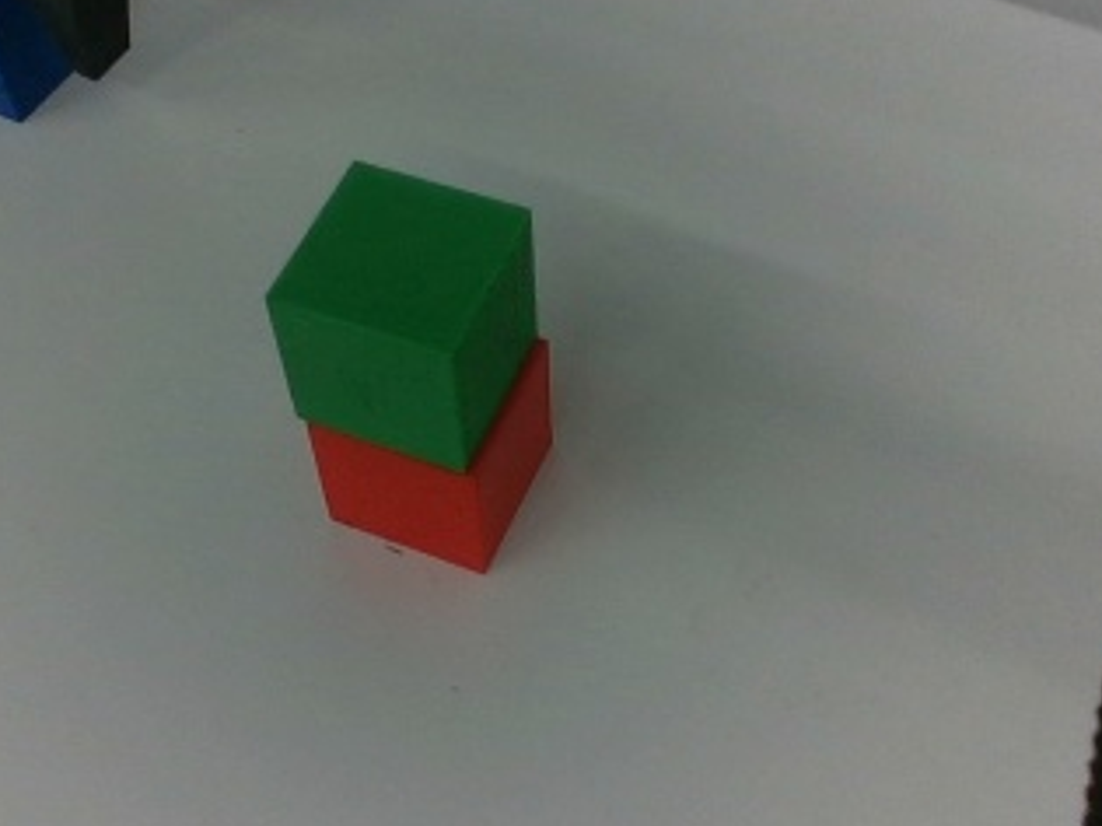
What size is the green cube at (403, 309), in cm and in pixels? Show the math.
True span ~ 6.9 cm
Edge pixels: (361, 438), (445, 186)
Span in the image = sqrt((445 - 361)**2 + (438 - 186)**2) = 266 px
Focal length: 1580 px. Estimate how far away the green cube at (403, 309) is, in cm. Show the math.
Distance = focal length * true span / span in the image = 1580 * 6.9 / 266 = 41.0 cm
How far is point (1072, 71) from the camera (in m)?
0.54
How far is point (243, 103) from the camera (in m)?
0.55
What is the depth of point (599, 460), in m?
0.46
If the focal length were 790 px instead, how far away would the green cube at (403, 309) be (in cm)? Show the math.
Distance = focal length * true span / span in the image = 790 * 6.9 / 266 = 20.5 cm
